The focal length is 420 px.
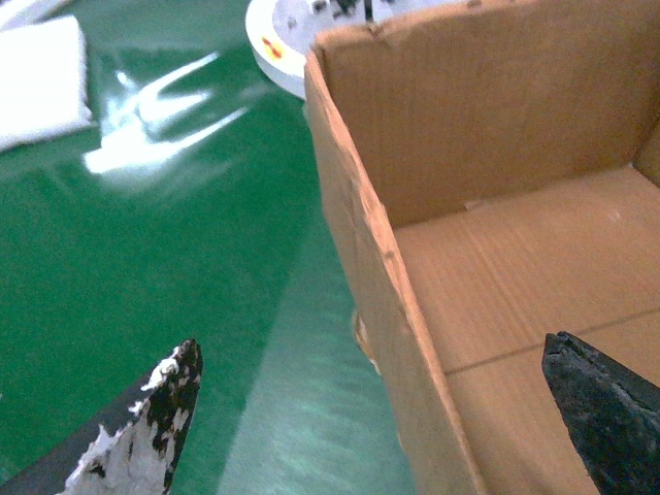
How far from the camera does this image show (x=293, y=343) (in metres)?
0.351

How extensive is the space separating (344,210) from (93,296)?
314 mm

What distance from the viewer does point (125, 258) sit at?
432mm

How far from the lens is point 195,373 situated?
9.8 cm

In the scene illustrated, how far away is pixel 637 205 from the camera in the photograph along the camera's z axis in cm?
38.4

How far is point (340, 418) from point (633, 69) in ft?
1.152

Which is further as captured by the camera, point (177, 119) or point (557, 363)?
point (177, 119)

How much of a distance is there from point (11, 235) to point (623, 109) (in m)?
0.639

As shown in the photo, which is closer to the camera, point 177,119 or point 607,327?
point 607,327

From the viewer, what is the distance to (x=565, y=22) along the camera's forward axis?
27.6 cm

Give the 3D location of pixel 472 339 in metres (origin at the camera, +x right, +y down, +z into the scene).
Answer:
(0.104, 0.065, 0.327)

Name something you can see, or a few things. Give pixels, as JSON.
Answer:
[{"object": "white hub", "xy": [284, 42]}]

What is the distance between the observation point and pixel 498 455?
27.7cm

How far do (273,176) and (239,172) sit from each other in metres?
0.044

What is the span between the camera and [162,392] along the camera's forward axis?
8.0 cm

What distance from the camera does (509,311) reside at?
33.6cm

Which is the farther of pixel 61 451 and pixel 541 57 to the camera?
pixel 541 57

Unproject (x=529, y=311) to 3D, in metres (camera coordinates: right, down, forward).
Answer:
(0.152, 0.045, 0.334)
